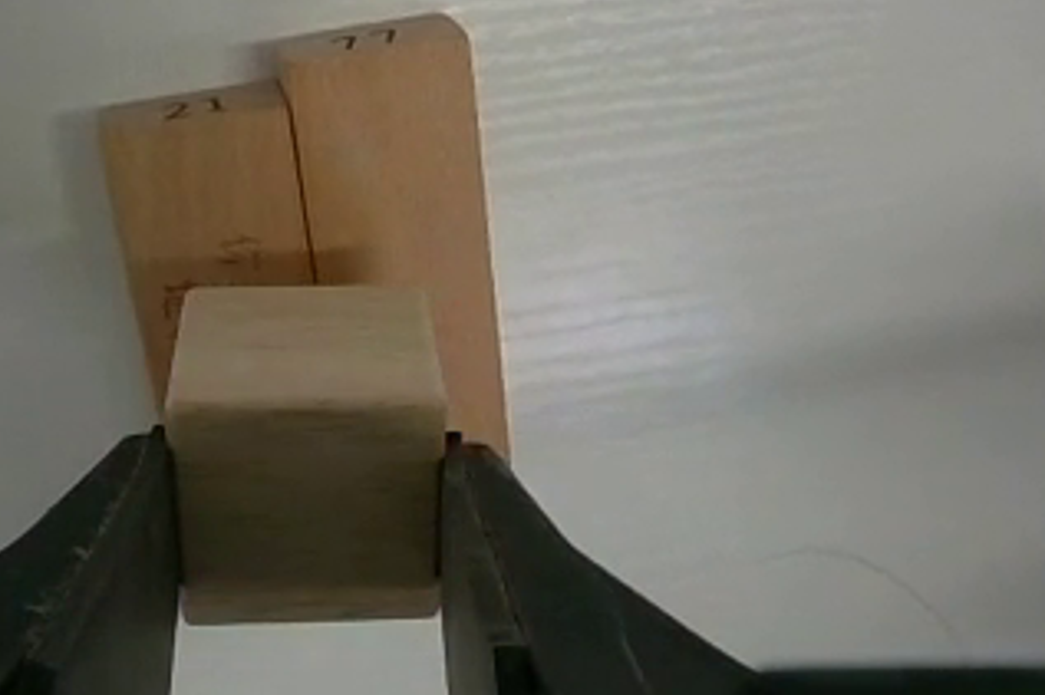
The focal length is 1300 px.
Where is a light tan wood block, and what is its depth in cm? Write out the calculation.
Position in the image: (380, 93)
Edge pixels: (313, 254), (486, 229)
Size in the image = sqrt((486 - 313)^2 + (254 - 229)^2) = 175 px
Physical size ≈ 2.4 cm
Distance from the camera = focal length * physical size / size in the image = 1300 * 2.4 / 175 = 17.8 cm
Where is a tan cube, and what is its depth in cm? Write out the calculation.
Position in the image: (308, 390)
Edge pixels: (306, 288), (306, 620)
Size in the image = 620 - 288 = 332 px
Physical size ≈ 4.0 cm
Distance from the camera = focal length * physical size / size in the image = 1300 * 4.0 / 332 = 15.7 cm
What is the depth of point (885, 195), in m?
0.199
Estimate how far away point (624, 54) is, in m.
0.183
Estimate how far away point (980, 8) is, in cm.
18.9
